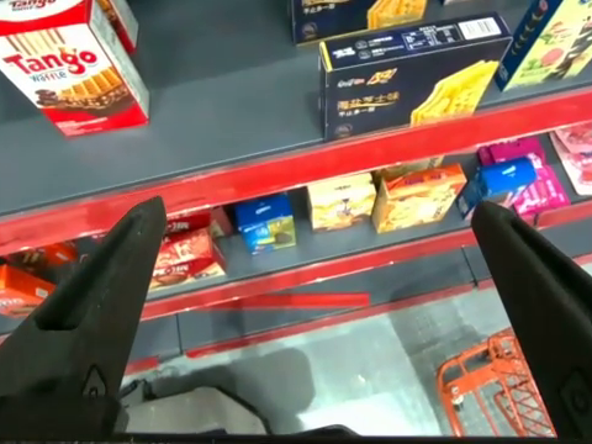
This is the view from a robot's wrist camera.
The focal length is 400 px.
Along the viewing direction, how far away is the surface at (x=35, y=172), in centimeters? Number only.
41.2
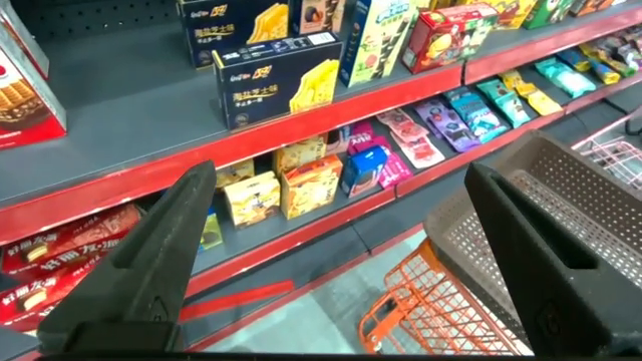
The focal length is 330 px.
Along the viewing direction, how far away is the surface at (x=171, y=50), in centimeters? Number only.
51.3
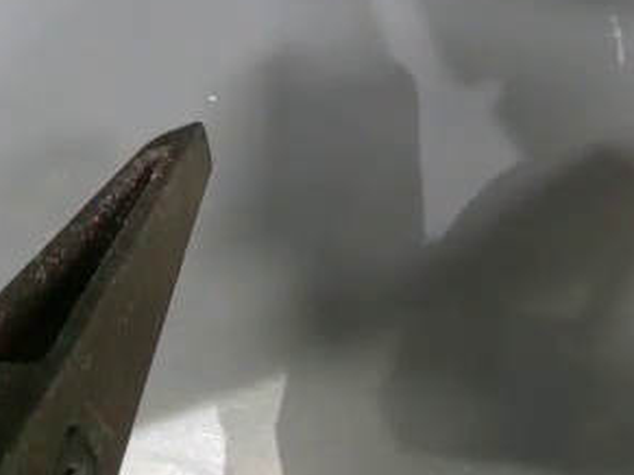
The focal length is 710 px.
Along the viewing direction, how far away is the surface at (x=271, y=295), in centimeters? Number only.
14.8
